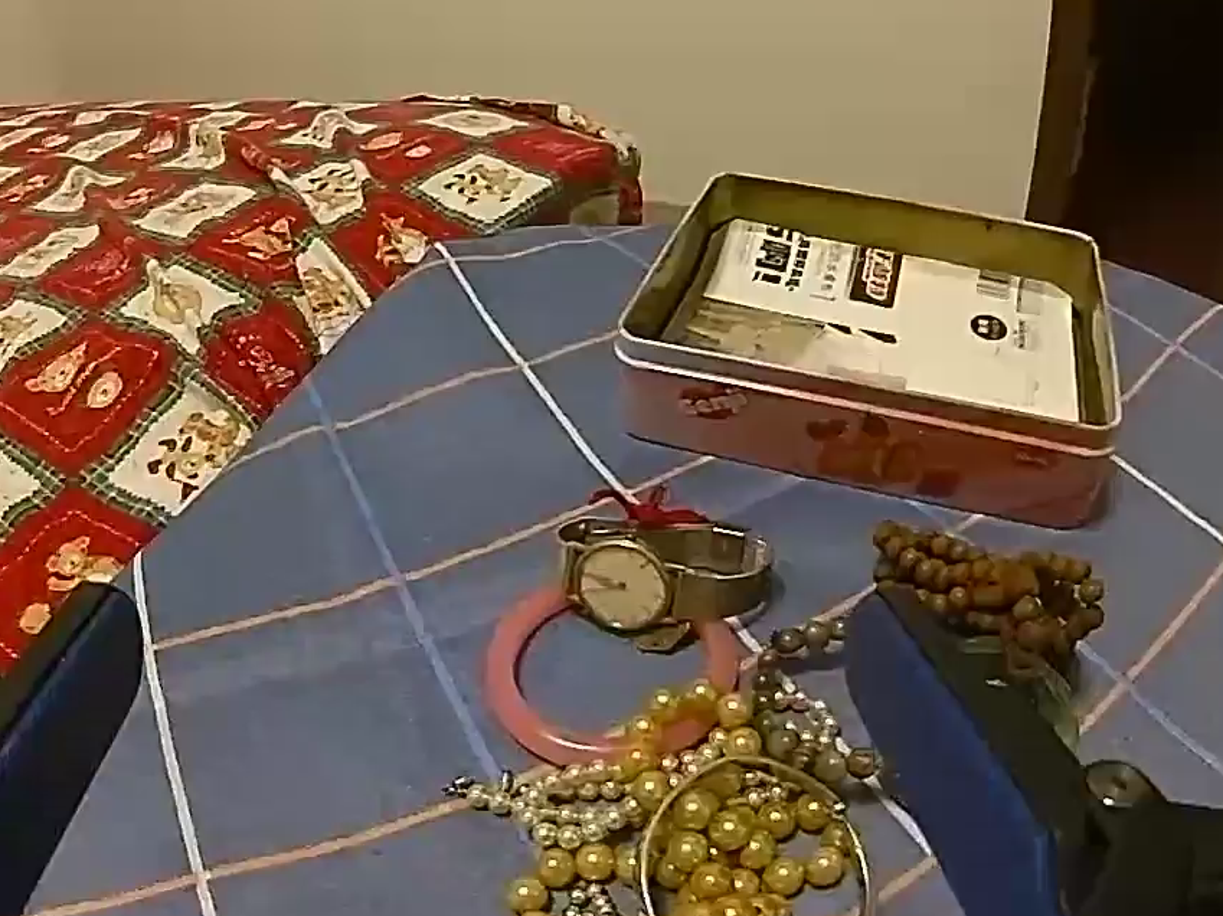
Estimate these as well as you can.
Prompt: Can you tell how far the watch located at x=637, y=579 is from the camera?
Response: 267 millimetres.

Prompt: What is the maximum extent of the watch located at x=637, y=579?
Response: 66 millimetres.

